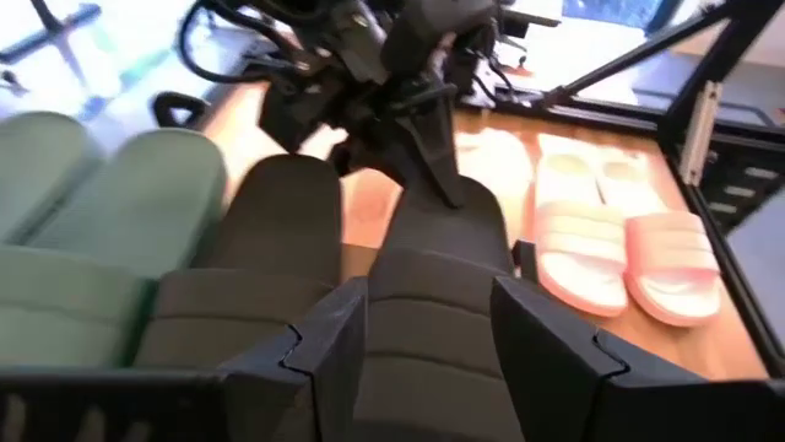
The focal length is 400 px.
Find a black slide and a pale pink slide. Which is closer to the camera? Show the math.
Black slide: at (432, 360), depth ≈ 16.1 cm
Pale pink slide: at (579, 226), depth ≈ 44.1 cm
Comparison: 16.1 < 44.1
Closer: black slide
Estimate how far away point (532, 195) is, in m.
0.544
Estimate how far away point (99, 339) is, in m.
0.161
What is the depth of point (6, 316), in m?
0.149
